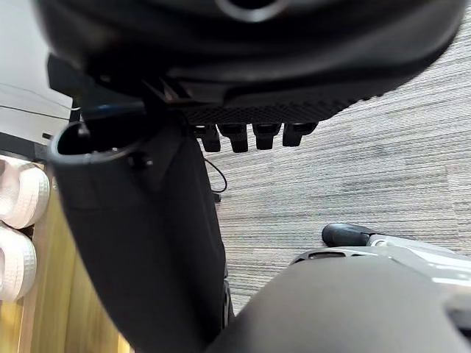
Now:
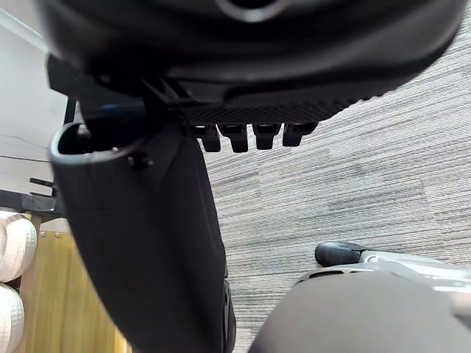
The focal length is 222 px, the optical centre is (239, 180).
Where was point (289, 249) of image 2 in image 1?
[296, 226]
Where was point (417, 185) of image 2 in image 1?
[440, 172]
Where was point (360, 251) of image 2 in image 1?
[369, 235]
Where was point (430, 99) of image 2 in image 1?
[469, 80]
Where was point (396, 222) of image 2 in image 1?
[412, 208]
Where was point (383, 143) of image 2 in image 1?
[411, 124]
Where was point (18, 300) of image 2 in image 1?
[31, 246]
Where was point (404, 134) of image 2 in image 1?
[435, 116]
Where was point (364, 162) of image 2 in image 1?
[387, 143]
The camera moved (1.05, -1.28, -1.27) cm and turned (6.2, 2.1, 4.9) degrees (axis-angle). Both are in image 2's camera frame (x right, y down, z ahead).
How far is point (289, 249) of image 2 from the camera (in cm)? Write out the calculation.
In image 1: (296, 226)
Lens distortion: small
With the camera's turn undone = (296, 226) rotated by (-6.2, -2.1, -4.9) degrees = (294, 246)
Shift in x = 294 - 289 = 5 px, too small to triangulate
Depth by eye ~ 59.0 cm
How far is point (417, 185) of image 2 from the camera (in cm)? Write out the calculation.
In image 1: (440, 172)
Lens distortion: small
With the camera's turn undone = (440, 172) rotated by (-6.2, -2.1, -4.9) degrees = (425, 180)
Shift in x = 425 - 417 = 8 px, too small to triangulate
Depth by eye ~ 49.9 cm
